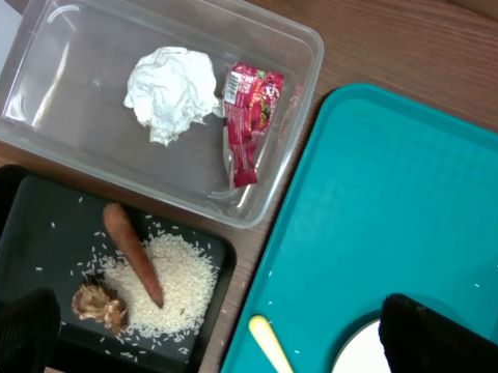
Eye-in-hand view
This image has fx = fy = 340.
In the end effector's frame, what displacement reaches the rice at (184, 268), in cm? In the end effector's own frame, reaching the rice at (184, 268) takes a move of 4.3cm to the left, 18.0cm down and 23.3cm forward.
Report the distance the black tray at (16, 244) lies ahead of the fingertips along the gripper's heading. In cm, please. Around 24.3cm to go.
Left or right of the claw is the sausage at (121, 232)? Hmm, left.
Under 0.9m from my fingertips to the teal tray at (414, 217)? Yes.
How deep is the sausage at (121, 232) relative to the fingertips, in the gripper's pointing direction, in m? I'd say 0.231m.
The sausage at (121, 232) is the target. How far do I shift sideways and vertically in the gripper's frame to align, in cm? The in-plane displacement from the gripper axis to the sausage at (121, 232) amounts to 10.6cm to the left and 12.9cm down.
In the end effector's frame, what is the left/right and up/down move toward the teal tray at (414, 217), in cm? The gripper should go 22.8cm to the right and 13.4cm down.
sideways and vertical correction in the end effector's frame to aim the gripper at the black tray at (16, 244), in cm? Move 23.4cm to the left and 15.3cm down.
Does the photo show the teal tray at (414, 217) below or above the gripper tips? In the photo, the teal tray at (414, 217) is above the gripper tips.
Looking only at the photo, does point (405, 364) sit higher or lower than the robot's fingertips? In the photo, point (405, 364) appears lower than the robot's fingertips.
